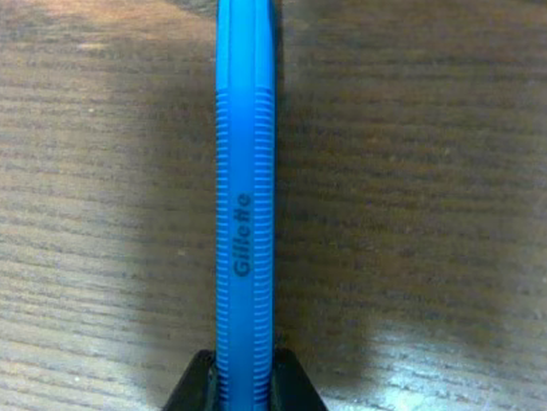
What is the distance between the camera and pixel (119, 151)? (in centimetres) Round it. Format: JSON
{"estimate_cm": 10}

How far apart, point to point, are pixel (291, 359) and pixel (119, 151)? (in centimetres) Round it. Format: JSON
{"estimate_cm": 6}

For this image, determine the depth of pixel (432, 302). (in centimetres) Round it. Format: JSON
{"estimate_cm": 9}

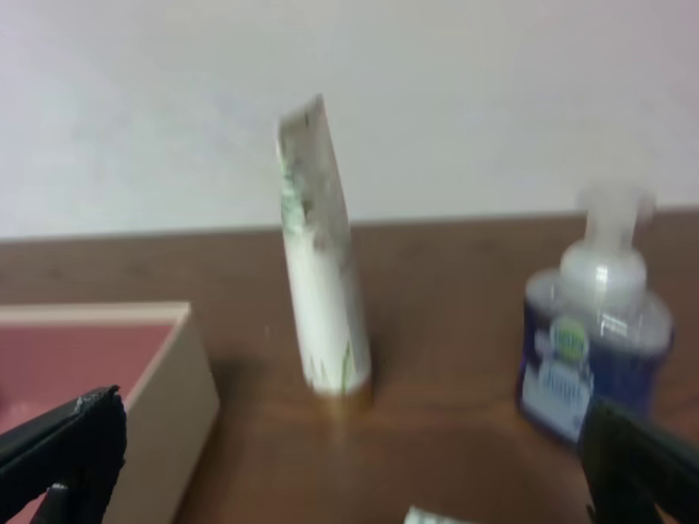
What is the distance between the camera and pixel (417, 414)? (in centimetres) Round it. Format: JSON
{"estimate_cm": 33}

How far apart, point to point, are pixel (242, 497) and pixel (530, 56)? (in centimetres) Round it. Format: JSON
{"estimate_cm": 50}

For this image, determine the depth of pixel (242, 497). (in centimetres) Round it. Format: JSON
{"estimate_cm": 29}

